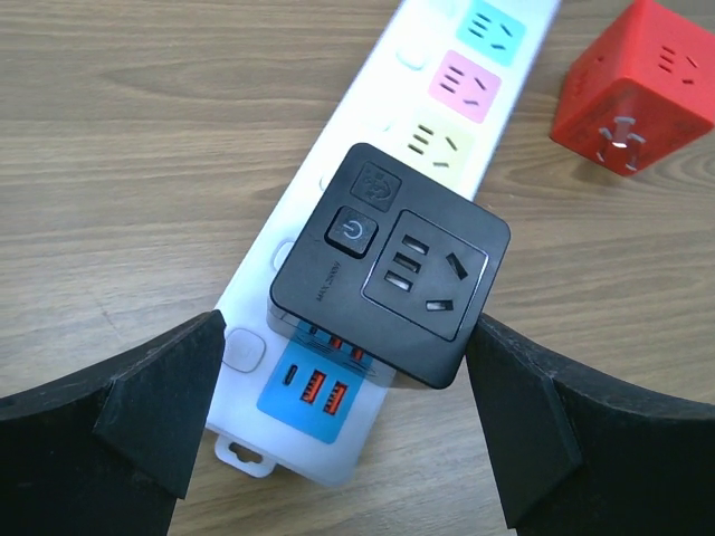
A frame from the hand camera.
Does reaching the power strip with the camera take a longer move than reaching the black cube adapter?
yes

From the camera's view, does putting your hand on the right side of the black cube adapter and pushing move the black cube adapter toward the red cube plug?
no

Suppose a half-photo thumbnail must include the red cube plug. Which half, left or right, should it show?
right

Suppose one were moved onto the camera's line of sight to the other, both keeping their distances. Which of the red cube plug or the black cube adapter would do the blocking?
the black cube adapter

